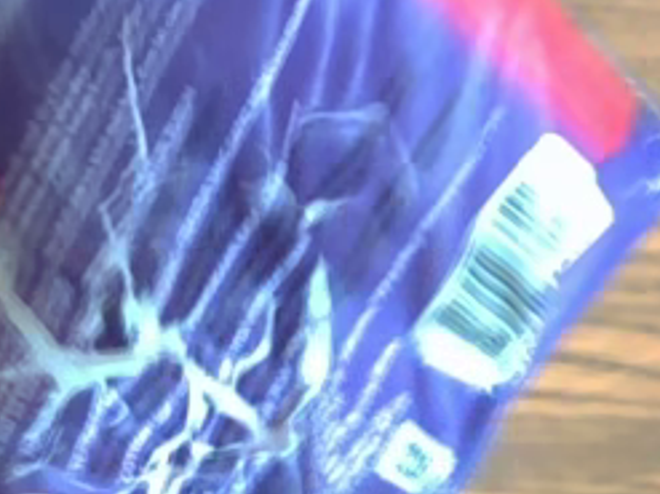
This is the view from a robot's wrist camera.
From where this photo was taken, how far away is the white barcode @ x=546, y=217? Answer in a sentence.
Looking through the camera, the white barcode @ x=546, y=217 is about 17.7 centimetres away.

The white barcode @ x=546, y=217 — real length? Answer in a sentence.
The longest visible dimension of the white barcode @ x=546, y=217 is 5.2 centimetres.

